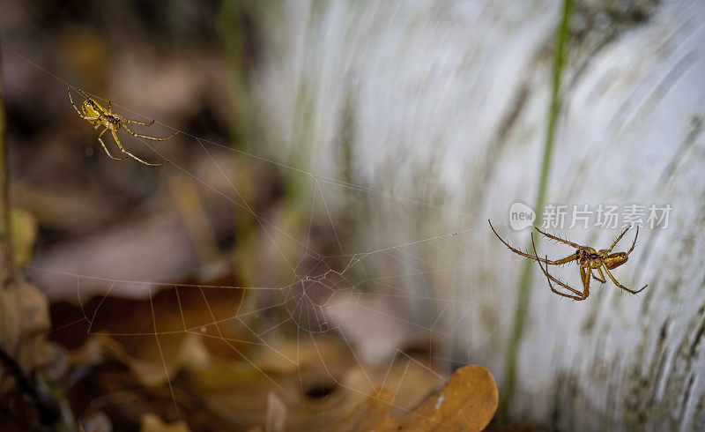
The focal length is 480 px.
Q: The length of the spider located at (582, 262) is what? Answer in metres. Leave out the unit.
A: 0.019
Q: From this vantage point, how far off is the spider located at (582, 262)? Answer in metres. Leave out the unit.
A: 0.058
